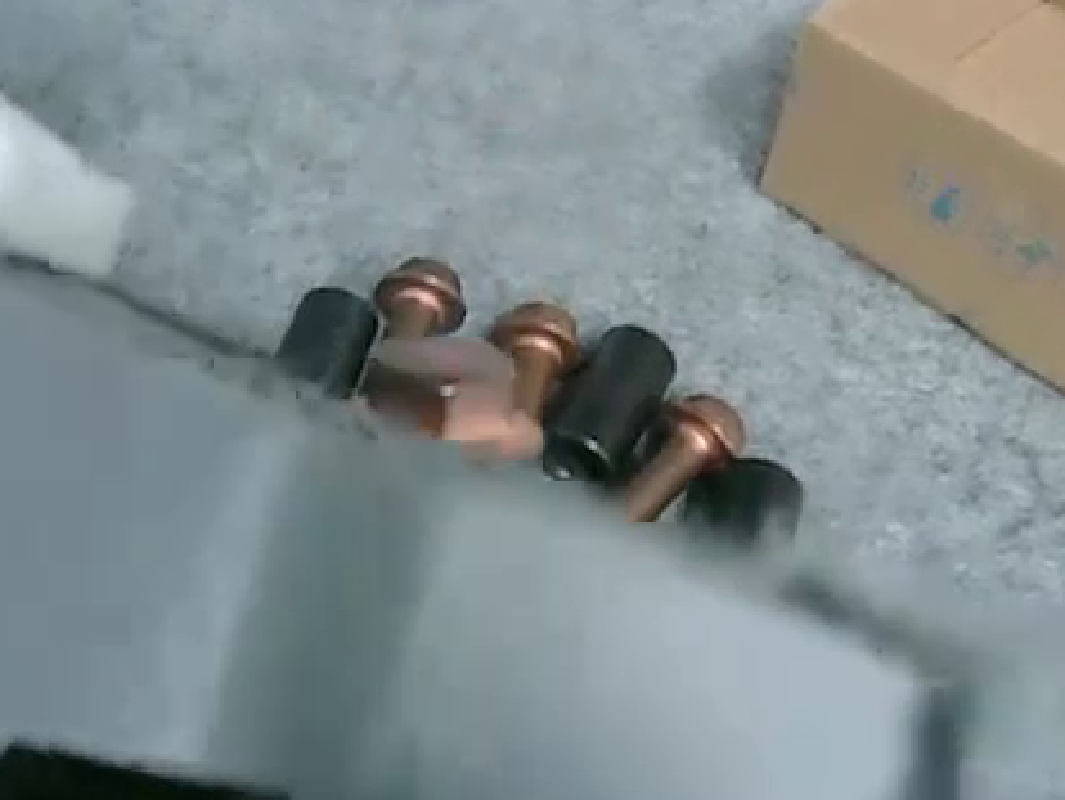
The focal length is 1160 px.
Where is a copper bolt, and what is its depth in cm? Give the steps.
Position in the image: (538, 330)
Edge pixels: (492, 329), (562, 372)
Apparent size = √((562 − 492)² + (372 − 329)²) = 82 px
Actual size ≈ 1.8 cm
Distance from the camera = focal length × actual size / apparent size = 1160 × 1.8 / 82 = 25.5 cm
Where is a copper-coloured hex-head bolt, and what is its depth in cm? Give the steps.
Position in the image: (703, 425)
Edge pixels: (625, 489), (732, 408)
Apparent size = √((732 − 625)² + (489 − 408)²) = 134 px
Actual size ≈ 2.7 cm
Distance from the camera = focal length × actual size / apparent size = 1160 × 2.7 / 134 = 23.4 cm
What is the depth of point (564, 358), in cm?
24.0
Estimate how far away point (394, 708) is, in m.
0.066
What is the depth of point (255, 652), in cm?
6.5
